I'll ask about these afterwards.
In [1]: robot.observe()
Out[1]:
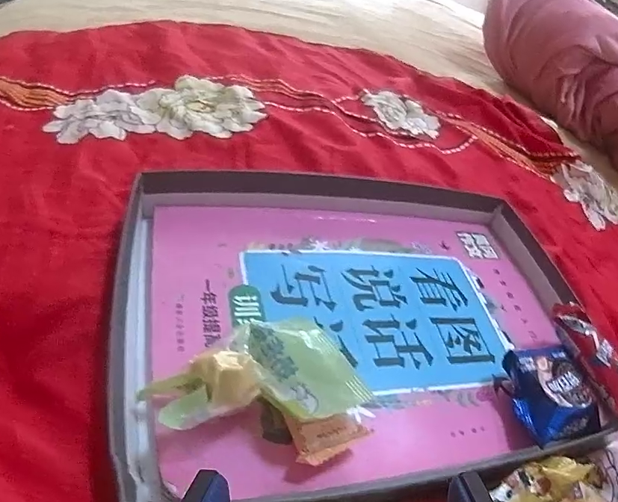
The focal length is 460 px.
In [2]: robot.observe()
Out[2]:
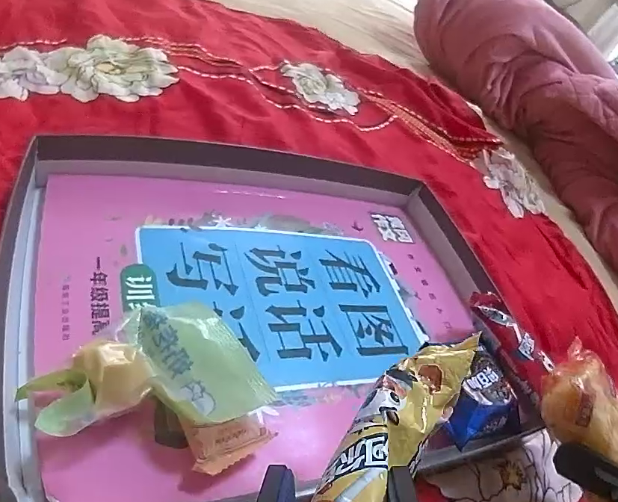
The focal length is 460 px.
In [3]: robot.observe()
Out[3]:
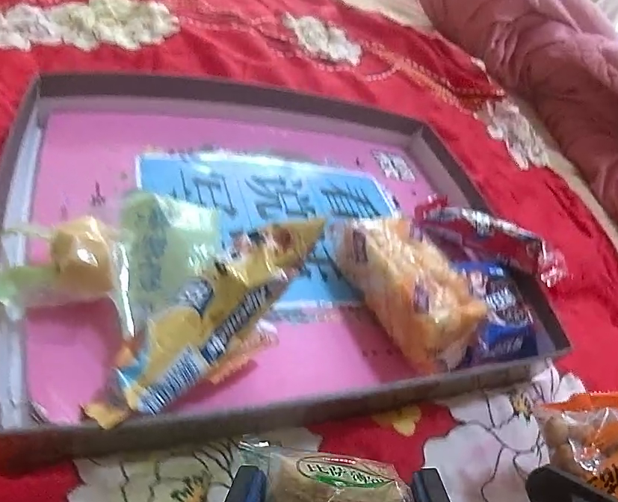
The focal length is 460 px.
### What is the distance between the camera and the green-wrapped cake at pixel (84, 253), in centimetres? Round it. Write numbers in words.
sixteen centimetres

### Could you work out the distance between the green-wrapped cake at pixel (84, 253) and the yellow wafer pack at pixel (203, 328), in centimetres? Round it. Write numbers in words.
six centimetres

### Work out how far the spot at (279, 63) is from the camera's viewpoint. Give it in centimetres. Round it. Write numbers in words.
thirty-nine centimetres

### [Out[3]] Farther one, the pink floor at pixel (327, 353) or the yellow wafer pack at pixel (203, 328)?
the pink floor

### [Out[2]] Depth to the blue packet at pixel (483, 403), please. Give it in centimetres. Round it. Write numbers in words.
twenty-three centimetres

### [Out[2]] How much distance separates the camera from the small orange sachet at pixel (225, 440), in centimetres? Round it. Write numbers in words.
seventeen centimetres

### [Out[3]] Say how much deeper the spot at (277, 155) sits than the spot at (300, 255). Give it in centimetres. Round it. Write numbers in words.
fourteen centimetres

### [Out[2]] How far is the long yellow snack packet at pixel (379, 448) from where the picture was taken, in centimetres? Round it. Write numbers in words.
eleven centimetres

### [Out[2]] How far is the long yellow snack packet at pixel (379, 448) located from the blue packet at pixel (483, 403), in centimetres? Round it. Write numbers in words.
fifteen centimetres

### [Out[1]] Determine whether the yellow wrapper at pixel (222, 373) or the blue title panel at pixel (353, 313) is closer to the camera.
the yellow wrapper

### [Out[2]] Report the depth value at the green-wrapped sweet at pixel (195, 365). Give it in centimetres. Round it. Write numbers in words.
eighteen centimetres

